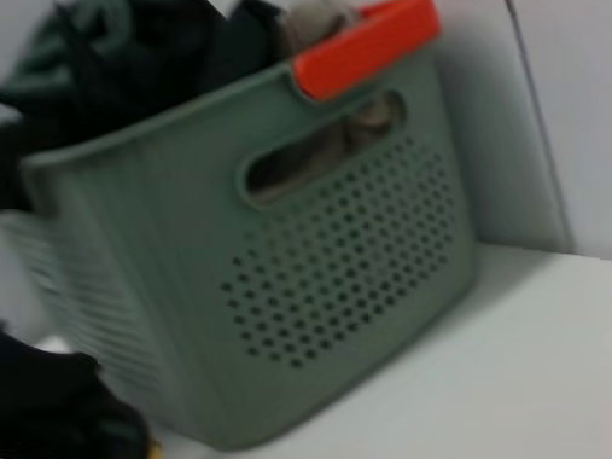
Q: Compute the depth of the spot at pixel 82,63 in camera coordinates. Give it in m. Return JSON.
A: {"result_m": 0.443}
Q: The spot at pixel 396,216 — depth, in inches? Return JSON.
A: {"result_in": 17.9}
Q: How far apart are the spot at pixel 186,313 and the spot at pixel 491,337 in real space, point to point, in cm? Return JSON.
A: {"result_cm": 18.9}
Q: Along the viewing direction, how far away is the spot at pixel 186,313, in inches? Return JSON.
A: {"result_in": 15.3}
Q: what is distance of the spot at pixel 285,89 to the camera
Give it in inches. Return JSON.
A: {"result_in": 15.1}
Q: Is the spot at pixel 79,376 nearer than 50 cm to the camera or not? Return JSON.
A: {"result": true}
